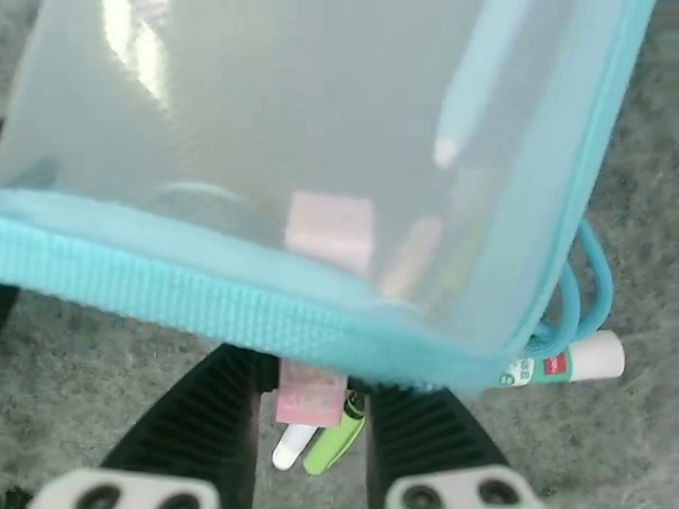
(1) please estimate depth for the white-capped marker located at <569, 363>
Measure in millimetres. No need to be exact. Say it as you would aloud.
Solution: Two hundred two millimetres.
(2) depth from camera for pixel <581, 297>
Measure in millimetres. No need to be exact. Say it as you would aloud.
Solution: Two hundred six millimetres.
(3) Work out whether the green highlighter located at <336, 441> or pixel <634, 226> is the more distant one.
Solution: The green highlighter located at <336, 441>.
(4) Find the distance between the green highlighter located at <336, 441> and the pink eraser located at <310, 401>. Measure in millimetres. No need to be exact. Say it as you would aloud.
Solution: One hundred thirteen millimetres.
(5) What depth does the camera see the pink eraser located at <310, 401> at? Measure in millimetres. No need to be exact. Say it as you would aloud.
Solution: One hundred twenty-six millimetres.
